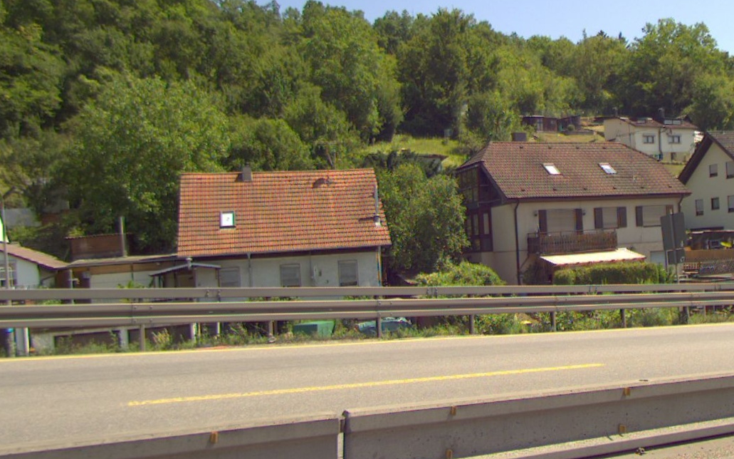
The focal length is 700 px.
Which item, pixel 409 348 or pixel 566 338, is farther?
pixel 566 338

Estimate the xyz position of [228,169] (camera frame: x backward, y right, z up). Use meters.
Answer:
(-41.19, -7.55, 3.23)

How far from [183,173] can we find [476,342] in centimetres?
3191

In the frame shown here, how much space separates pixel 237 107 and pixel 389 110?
818 inches

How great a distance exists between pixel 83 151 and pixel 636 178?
115 feet

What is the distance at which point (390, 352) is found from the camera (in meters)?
10.2

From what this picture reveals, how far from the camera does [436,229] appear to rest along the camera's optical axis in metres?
38.4

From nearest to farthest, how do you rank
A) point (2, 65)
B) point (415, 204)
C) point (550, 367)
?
point (550, 367) → point (415, 204) → point (2, 65)

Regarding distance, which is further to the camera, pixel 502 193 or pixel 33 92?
pixel 33 92

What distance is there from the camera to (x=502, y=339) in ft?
38.8

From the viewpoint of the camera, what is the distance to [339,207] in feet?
130

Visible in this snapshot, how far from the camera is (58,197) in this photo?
170 ft

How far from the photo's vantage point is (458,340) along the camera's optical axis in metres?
11.6

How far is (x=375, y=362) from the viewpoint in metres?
9.38

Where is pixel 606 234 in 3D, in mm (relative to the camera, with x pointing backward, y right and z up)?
(-39129, 13894, -290)

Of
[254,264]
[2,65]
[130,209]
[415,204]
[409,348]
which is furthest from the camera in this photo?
[2,65]

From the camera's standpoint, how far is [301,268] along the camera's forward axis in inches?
1500

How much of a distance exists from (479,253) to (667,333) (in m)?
29.4

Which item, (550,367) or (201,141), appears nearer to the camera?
(550,367)

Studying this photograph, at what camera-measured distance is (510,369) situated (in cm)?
863

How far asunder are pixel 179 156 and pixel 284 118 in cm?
1656

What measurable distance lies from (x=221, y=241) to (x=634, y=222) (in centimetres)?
2416

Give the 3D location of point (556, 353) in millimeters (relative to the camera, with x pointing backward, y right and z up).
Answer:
(-10040, 2798, -1768)
